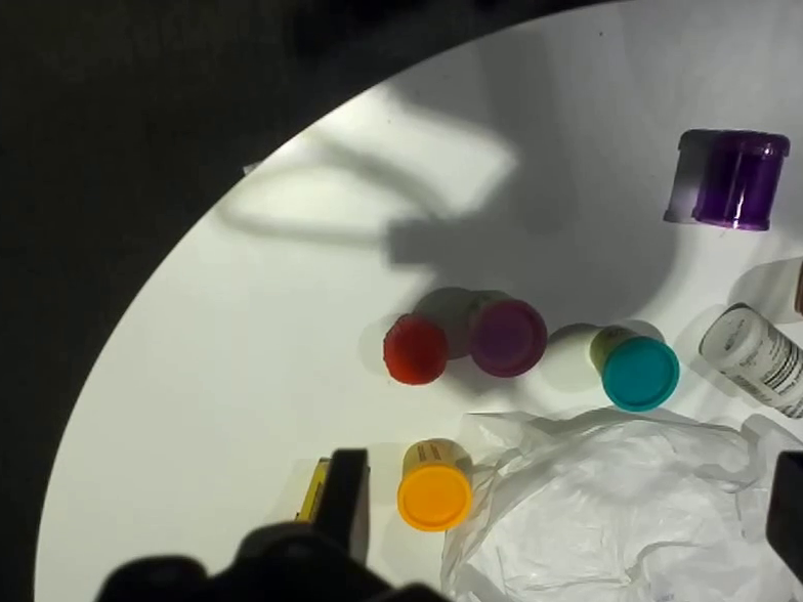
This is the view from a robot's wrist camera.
[request] Using the red lid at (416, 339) as the origin, is the orange-topped yellow cup up or down along the image's vertical axis?
[reply] down
[request] Is the red lid less than 9 cm wide?
[reply] yes
[request] Does the orange-topped yellow cup measure over 6 cm across?
[reply] no
